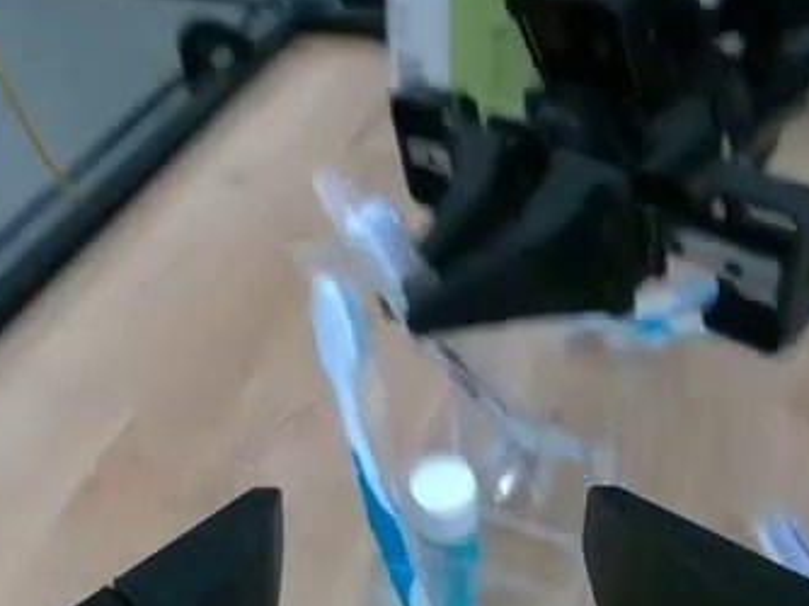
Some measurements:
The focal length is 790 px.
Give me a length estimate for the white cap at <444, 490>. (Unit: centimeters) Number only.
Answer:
2.9
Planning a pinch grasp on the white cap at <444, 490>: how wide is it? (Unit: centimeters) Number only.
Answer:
2.1
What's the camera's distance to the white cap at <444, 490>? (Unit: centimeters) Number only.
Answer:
26.3
